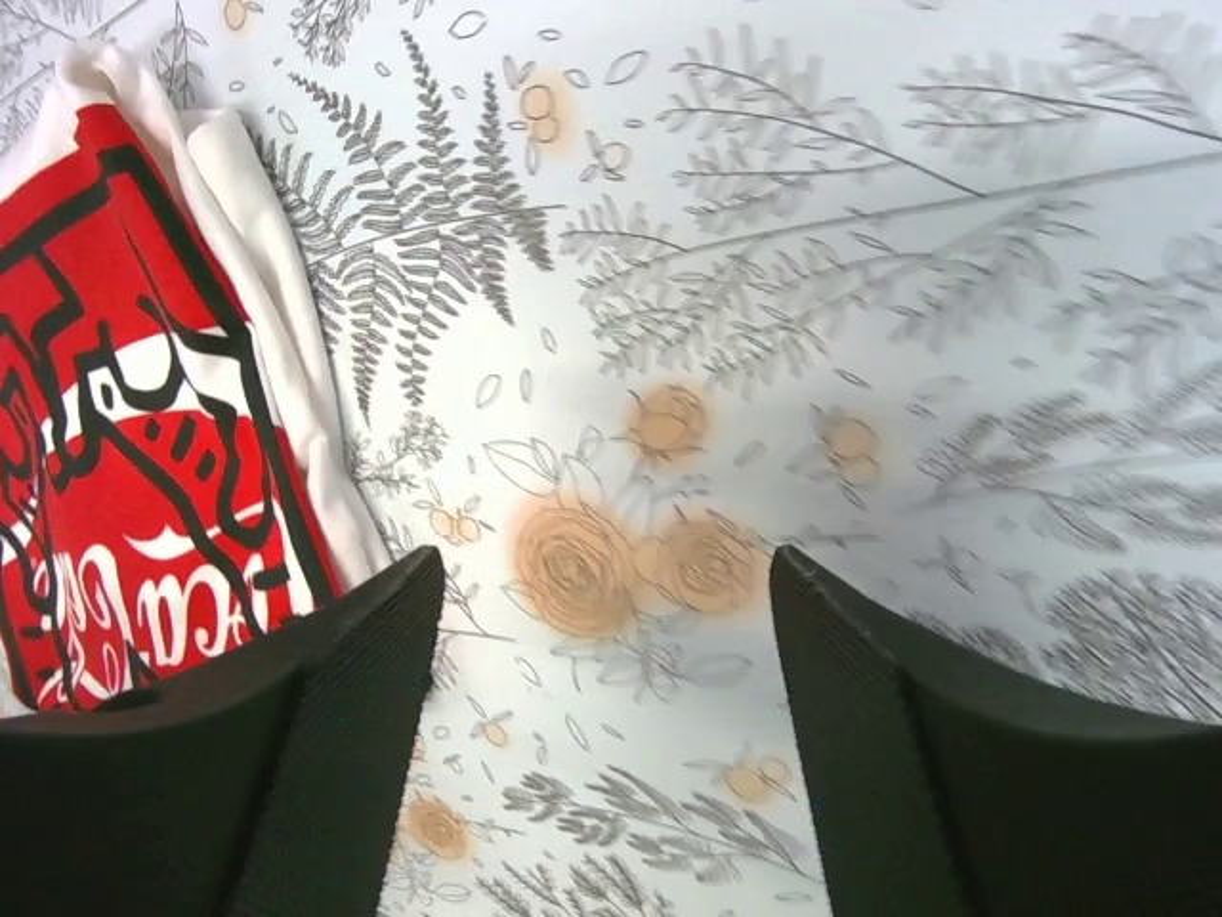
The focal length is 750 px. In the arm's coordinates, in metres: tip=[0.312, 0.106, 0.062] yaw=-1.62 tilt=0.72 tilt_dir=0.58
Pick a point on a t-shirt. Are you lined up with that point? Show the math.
T-shirt: at (184, 511)
Where the gripper would land, going straight down: (698, 489)
Offset right in the image ~ -0.180 m
Offset up in the image ~ -0.030 m
Image right, in the arm's axes = (cos(yaw), sin(yaw)) = (cos(-1.62), sin(-1.62)) = (-0.049, -0.999)
Image up, in the arm's axes = (-sin(yaw), cos(yaw)) = (0.999, -0.049)
Move = offset right * image right + offset up * image up = -0.180 * (-0.049, -0.999) + (-0.030) * (0.999, -0.049) = (-0.021, 0.181) m
Goal = tip + move = (0.312, 0.106) + (-0.021, 0.181) = (0.291, 0.287) m
Length of the move = sqrt((-0.021)**2 + 0.181**2) = 0.182 m
Lined up (within 0.02 m)? 0.182 >= 0.02, so no
